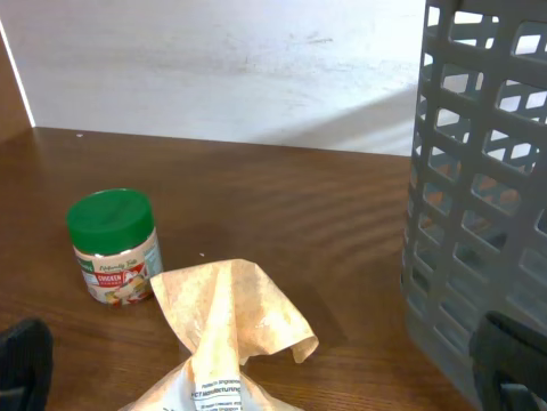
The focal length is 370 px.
Looking at this photo, what's the depth of the spot at pixel [369, 375]? Answer in a sentence. Along the camera's viewing axis, the spot at pixel [369, 375] is 27.5 cm out.
please estimate depth for the spot at pixel [89, 45]
Answer in a sentence. The spot at pixel [89, 45] lies at roughly 60.4 cm from the camera.
Quick sanity check: the spot at pixel [150, 362] more than 70 cm out from the camera? No.
At what distance from the camera does the spot at pixel [231, 78] appear? Answer in a sentence. The spot at pixel [231, 78] sits 59.3 cm from the camera.
Give me the depth of the spot at pixel [426, 89]. Answer in a sentence. The distance between the camera and the spot at pixel [426, 89] comes out to 19.0 cm.
distance camera the spot at pixel [425, 112]
Answer in a sentence. The distance between the lens and the spot at pixel [425, 112] is 19.7 cm.
Tell me how far it is between the spot at pixel [369, 375] and the spot at pixel [426, 89]. Answer in a sentence. Taking depth into account, the spot at pixel [369, 375] and the spot at pixel [426, 89] are 20.6 cm apart.
What is the depth value of the spot at pixel [2, 65]? Answer in a sentence. The distance from the camera to the spot at pixel [2, 65] is 62.6 cm.
